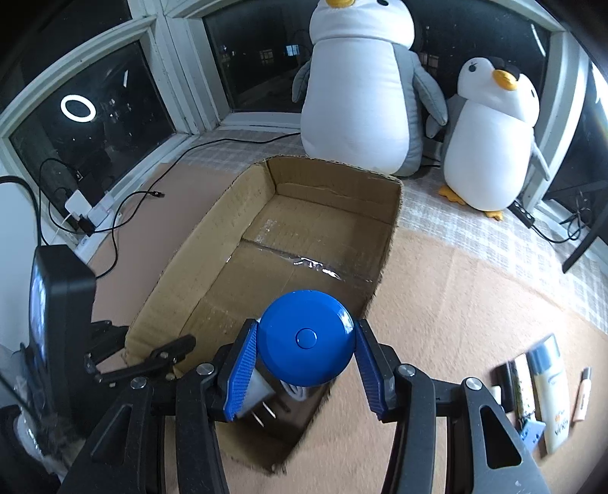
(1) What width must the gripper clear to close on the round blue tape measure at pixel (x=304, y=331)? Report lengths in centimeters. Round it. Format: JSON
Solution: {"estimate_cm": 5}
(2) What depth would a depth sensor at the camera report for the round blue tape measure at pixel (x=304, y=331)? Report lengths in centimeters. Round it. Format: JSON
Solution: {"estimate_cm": 11}
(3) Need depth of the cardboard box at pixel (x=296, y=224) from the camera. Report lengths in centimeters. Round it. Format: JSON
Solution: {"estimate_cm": 27}
